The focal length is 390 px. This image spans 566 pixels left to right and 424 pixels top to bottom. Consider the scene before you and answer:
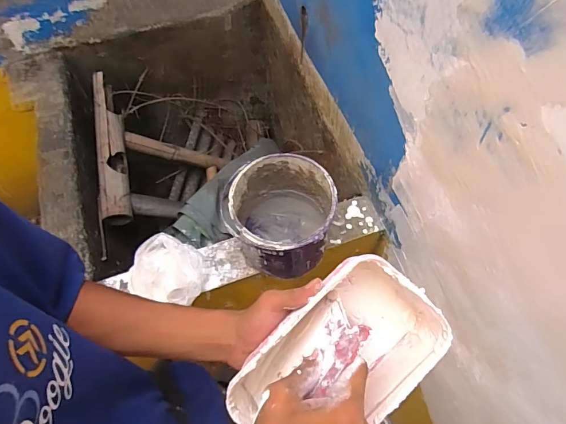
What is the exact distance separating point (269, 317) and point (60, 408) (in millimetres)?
186

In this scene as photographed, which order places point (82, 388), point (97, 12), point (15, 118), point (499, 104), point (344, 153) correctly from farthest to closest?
point (15, 118) > point (97, 12) > point (344, 153) > point (499, 104) > point (82, 388)

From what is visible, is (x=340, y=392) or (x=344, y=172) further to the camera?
(x=344, y=172)

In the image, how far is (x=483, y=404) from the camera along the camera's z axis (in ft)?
2.22

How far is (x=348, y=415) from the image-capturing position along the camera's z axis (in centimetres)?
26.4

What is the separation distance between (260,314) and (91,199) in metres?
0.81

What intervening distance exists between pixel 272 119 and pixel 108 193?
912 mm

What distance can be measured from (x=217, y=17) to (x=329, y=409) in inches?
49.58

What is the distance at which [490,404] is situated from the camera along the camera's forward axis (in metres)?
0.65

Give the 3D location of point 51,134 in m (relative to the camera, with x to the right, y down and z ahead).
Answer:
(-0.601, -0.202, 1.019)

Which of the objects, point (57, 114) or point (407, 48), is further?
point (57, 114)

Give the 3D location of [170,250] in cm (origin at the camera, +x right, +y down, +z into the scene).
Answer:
(-22.7, 7.7, 79.3)

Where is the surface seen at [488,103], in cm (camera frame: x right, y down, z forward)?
(22.6, -11.9, 43.5)

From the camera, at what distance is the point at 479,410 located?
0.70 metres

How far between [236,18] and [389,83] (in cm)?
81.1

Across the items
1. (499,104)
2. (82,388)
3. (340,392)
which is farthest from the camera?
(499,104)

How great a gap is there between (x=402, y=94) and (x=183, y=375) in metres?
0.53

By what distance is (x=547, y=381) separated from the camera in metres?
0.49

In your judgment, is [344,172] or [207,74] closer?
[344,172]

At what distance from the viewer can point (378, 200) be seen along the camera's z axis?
2.787 feet

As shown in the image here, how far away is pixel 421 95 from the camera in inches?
22.16

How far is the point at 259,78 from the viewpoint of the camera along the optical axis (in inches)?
60.04

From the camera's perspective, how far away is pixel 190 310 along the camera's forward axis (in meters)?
0.43
